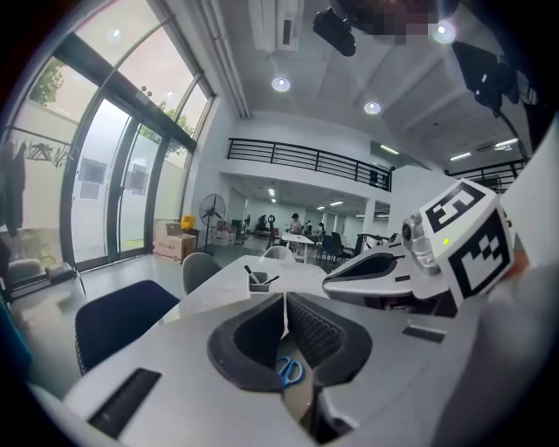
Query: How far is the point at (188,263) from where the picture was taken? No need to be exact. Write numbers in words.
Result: sixty-three centimetres
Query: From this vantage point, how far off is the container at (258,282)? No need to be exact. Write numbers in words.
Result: fifty-two centimetres
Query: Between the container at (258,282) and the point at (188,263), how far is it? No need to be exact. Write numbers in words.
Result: forty-three centimetres
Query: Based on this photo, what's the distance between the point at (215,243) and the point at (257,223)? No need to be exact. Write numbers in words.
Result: two hundred eighty centimetres
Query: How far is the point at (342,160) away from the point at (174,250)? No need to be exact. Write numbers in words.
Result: five hundred eighteen centimetres
